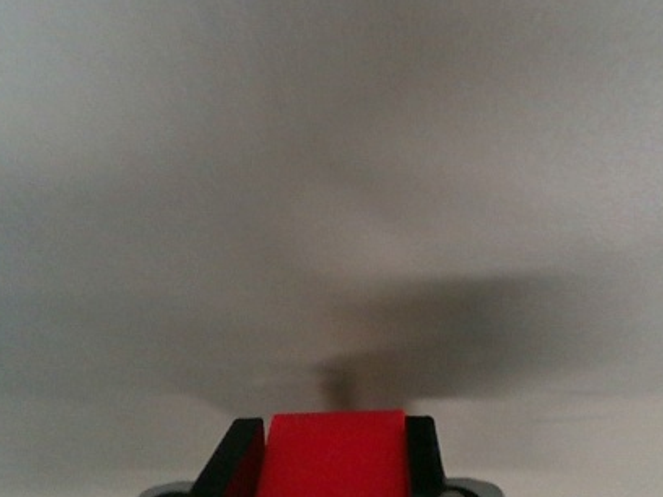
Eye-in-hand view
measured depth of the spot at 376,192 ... 14.5 centimetres
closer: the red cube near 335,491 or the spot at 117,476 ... the red cube near 335,491
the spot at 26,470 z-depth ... 22.7 centimetres
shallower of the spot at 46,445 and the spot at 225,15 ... the spot at 225,15
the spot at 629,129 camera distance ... 12.7 centimetres
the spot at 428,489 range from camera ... 12.3 centimetres
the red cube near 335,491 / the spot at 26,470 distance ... 14.0 centimetres
